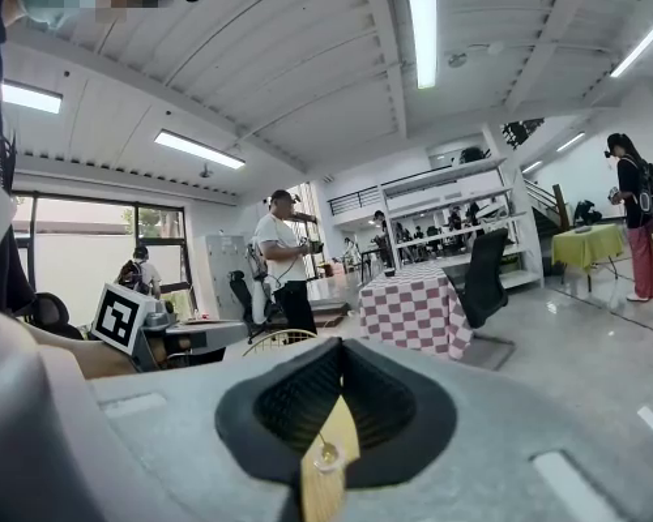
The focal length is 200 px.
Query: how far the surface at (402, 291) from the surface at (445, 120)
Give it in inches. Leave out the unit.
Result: 127.9
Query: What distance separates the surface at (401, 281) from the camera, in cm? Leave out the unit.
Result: 139.2
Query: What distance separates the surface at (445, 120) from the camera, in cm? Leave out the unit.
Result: 253.1
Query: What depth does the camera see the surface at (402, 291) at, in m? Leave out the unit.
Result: 1.276
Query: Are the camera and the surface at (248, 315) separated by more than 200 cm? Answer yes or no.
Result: Yes
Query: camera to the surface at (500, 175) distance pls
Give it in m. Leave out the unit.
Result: 2.306
